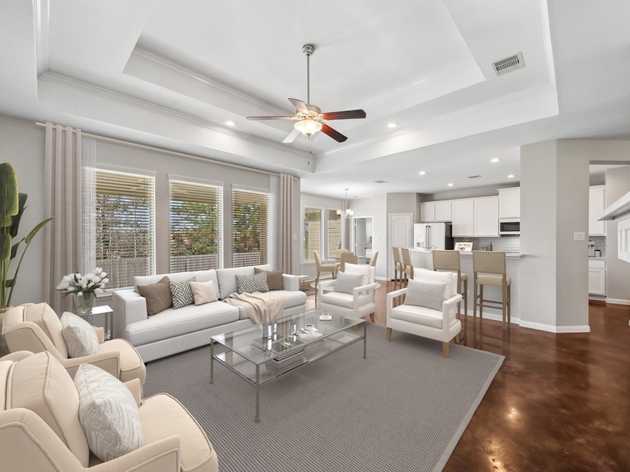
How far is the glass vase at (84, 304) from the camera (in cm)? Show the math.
Endpoints: (85, 292), (85, 316)
Actual size ~ 24.7 cm
Size in pixels = 316 - 292 = 24 px
Focal length ~ 290 px
Depth = focal length * actual size / size in pixels = 290 * 24.7 / 24 = 298.5 cm
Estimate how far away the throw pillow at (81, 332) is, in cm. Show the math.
Endpoints: (72, 313), (72, 358)
Actual size ~ 29.8 cm
Size in pixels = 358 - 313 = 45 px
Depth = focal length * actual size / size in pixels = 290 * 29.8 / 45 = 192.0 cm
